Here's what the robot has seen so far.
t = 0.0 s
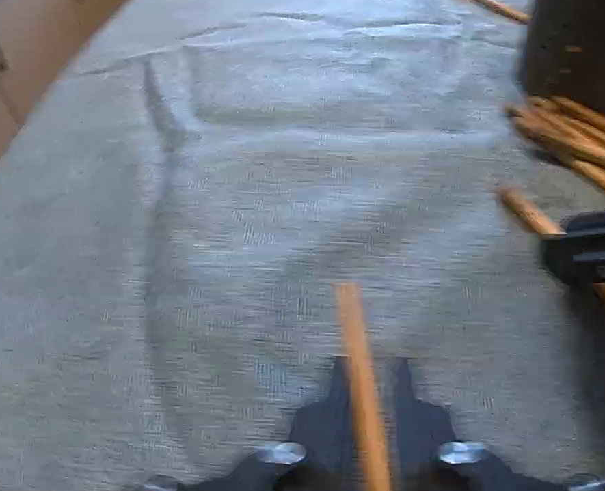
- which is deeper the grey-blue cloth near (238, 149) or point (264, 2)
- point (264, 2)
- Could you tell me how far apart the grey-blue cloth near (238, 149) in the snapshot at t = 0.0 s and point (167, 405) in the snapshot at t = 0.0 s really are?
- 11.9 cm
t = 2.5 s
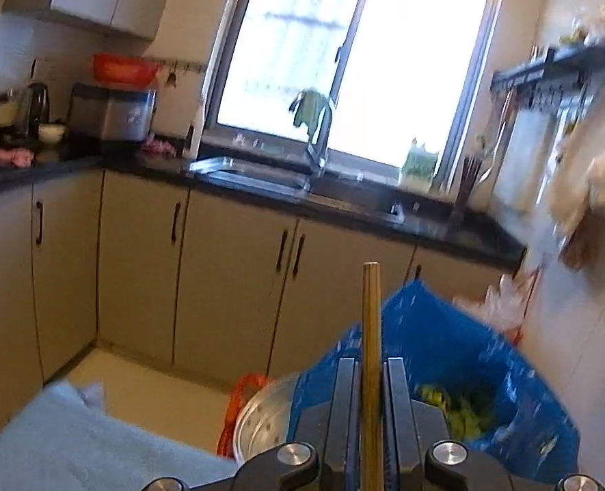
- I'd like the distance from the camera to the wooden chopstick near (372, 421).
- 10.6 cm
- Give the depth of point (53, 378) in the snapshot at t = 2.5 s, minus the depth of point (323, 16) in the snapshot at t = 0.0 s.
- 100.2 cm
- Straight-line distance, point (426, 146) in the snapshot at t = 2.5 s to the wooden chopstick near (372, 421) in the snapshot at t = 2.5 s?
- 179.8 cm
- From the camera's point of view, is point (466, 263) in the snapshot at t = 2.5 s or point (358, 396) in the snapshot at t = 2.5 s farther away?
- point (466, 263) in the snapshot at t = 2.5 s
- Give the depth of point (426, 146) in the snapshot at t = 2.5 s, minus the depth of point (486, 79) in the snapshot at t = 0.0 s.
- 154.3 cm
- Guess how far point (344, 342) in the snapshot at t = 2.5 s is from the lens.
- 58.5 cm
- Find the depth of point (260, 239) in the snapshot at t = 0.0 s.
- 16.3 cm
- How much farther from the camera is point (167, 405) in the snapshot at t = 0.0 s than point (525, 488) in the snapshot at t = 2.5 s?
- 6.4 cm
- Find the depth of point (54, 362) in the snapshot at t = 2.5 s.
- 127.9 cm
